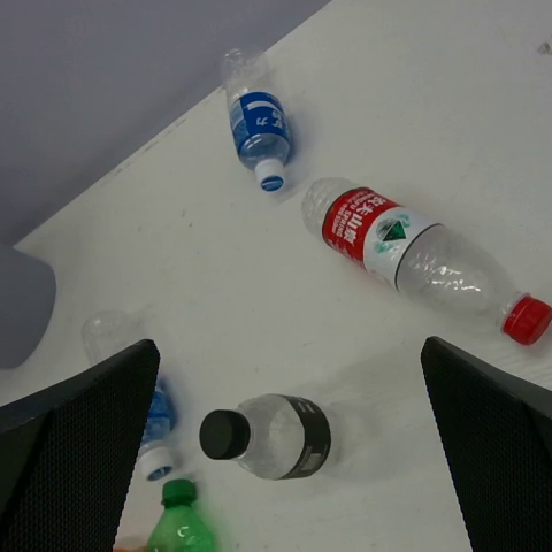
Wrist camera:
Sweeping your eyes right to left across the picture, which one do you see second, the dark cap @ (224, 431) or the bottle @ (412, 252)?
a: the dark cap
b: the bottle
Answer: a
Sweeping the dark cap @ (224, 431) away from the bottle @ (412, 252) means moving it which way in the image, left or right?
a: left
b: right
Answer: a
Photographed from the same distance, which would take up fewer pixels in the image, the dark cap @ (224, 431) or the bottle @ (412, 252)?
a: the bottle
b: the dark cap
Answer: b
